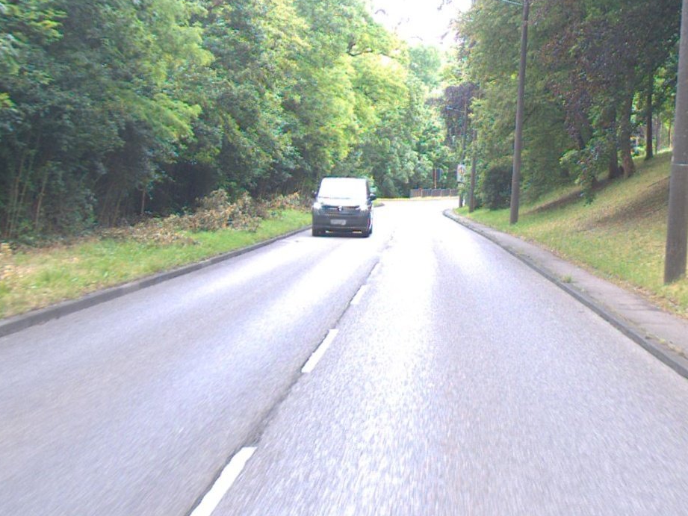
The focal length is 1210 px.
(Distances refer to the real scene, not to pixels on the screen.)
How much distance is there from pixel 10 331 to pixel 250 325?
2.56m

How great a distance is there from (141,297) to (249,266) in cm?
682

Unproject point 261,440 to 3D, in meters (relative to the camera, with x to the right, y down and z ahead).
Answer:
(-0.49, 1.05, 7.52)

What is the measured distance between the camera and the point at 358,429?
311 inches

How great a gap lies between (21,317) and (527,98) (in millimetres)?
39879

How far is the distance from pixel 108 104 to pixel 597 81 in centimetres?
1547

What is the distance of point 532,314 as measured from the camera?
1544 centimetres

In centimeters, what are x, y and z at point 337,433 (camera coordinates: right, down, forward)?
(-3, 107, 782)

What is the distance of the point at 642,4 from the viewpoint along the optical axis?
33806mm

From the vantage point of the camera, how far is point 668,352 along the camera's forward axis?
37.1 ft

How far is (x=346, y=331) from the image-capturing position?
13.2 metres

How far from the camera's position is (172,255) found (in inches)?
896

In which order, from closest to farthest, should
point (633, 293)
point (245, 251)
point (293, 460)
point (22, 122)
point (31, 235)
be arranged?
point (293, 460) → point (633, 293) → point (22, 122) → point (31, 235) → point (245, 251)

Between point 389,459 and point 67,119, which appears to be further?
point 67,119

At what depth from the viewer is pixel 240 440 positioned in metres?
7.56

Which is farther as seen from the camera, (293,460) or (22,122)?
(22,122)

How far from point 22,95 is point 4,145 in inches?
39.3

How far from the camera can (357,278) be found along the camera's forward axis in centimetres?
2133

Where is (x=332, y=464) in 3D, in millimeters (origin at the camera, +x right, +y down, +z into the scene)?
(-59, 1105, 6886)

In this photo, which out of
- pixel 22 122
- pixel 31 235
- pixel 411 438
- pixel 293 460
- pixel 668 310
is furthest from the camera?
pixel 31 235

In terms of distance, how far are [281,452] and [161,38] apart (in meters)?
20.0

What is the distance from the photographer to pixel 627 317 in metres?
14.4

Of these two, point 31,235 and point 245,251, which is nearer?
point 31,235
